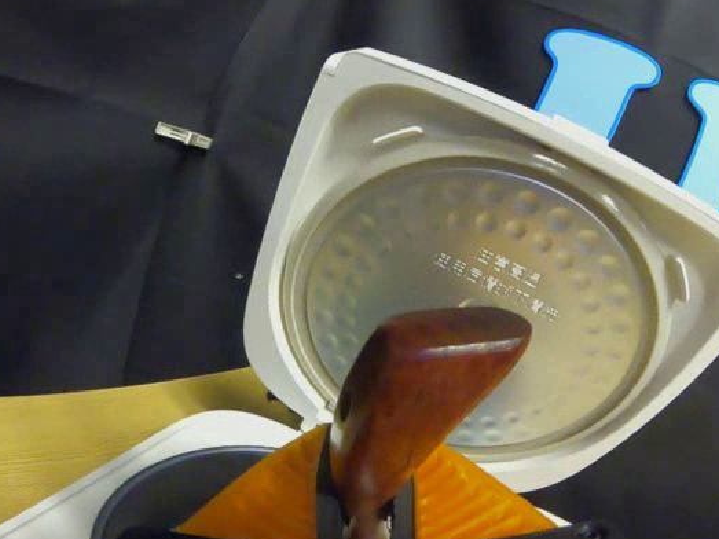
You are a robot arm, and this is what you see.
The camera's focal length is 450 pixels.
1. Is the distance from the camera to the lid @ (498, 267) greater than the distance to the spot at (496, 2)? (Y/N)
N
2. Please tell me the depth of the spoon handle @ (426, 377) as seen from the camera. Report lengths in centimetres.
approx. 8.0 centimetres
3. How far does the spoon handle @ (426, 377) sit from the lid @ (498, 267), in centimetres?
approx. 13.2 centimetres
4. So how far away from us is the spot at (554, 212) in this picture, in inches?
approx. 7.0 inches
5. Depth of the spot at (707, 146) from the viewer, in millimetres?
approx. 423 millimetres
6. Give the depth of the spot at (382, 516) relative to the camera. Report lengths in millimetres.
approx. 96 millimetres
